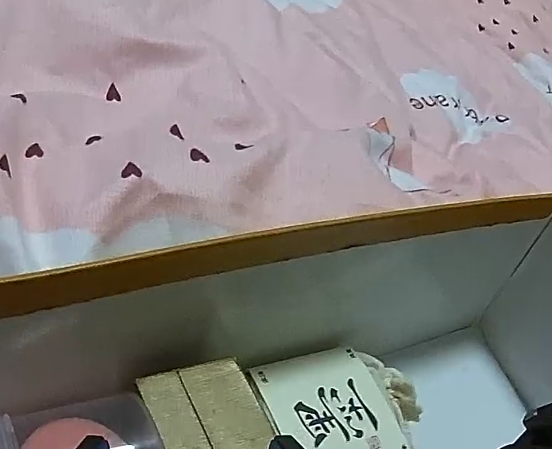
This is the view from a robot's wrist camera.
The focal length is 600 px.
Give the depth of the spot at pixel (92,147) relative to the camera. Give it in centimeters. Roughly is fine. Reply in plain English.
31 centimeters.

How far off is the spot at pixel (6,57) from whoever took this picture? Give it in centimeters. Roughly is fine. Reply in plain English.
37 centimeters.

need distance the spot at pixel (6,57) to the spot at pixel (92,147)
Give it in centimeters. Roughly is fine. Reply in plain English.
Somewhere around 13 centimeters.

